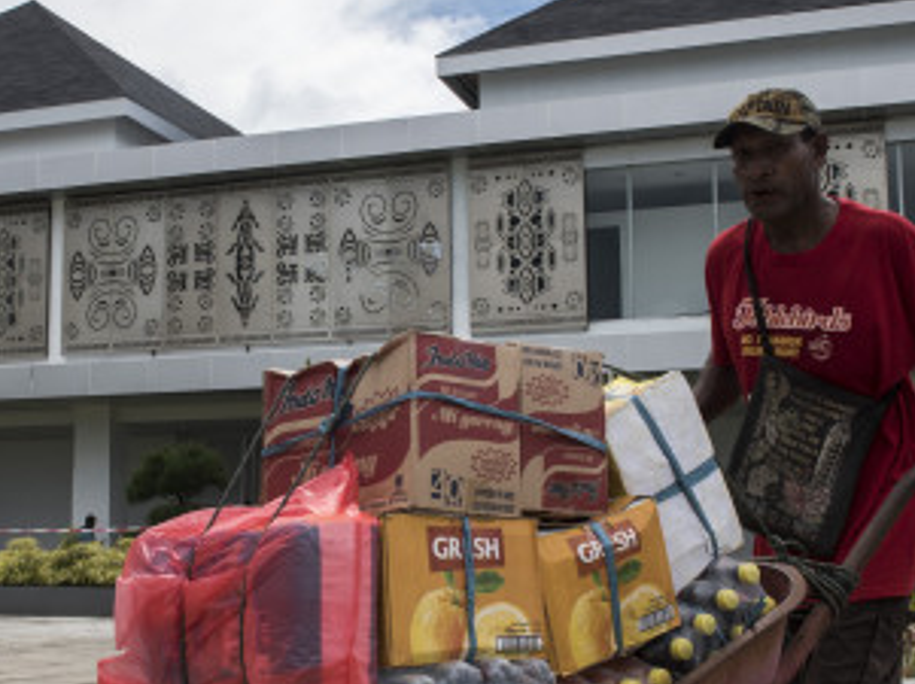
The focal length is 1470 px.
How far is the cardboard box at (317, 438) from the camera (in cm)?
282.6
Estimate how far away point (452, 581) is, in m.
2.443
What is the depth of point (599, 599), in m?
2.643
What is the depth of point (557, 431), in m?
2.719
